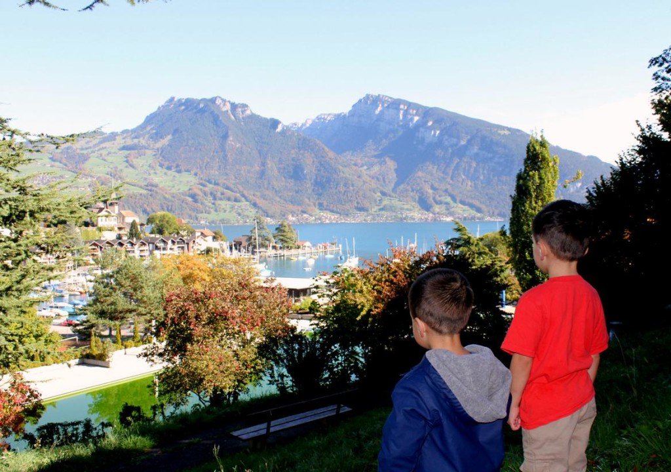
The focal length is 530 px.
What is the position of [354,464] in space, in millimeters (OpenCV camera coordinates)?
(177, 2090, 4871)

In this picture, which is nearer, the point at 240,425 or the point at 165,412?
the point at 240,425

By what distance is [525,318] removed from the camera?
7.66 ft

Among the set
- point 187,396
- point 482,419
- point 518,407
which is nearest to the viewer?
point 482,419

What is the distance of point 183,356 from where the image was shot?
14.2m

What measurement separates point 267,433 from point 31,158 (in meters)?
7.64

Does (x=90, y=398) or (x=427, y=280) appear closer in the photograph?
(x=427, y=280)

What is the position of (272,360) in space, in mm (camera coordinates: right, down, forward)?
(-1620, 3181, 13633)

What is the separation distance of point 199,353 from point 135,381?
11610 millimetres

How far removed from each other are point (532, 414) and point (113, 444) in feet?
26.4

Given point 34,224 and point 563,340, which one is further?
point 34,224

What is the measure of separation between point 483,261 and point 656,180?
5972 millimetres

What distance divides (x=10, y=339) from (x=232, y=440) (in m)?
5.56

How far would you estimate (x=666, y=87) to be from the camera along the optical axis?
602 inches

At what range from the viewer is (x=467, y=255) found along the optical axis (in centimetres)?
1283

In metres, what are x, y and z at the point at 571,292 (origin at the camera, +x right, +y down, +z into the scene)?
(1.06, 0.26, 2.40)

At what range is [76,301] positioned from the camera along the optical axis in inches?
2594

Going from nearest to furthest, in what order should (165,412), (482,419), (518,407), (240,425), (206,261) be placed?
(482,419), (518,407), (240,425), (165,412), (206,261)

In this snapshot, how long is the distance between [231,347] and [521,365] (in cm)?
1255

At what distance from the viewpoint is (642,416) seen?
4.18 meters

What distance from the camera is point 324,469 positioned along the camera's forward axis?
4.81 meters

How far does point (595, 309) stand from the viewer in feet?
8.19

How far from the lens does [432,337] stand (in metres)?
2.13
